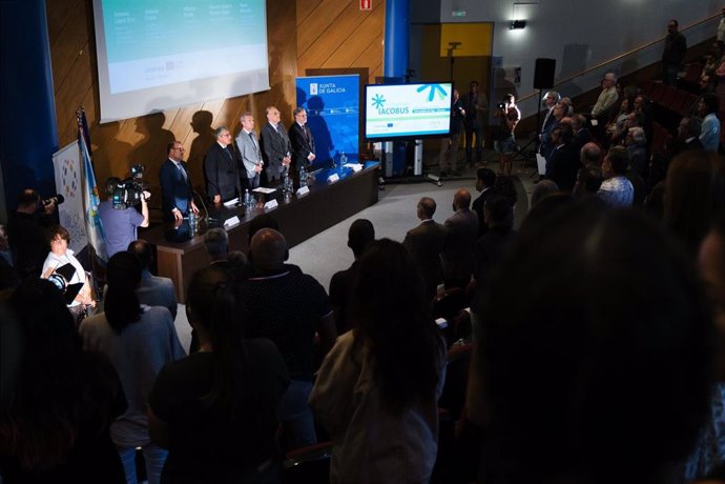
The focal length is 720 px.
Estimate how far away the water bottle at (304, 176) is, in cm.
830.5
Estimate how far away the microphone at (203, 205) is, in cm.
693.4
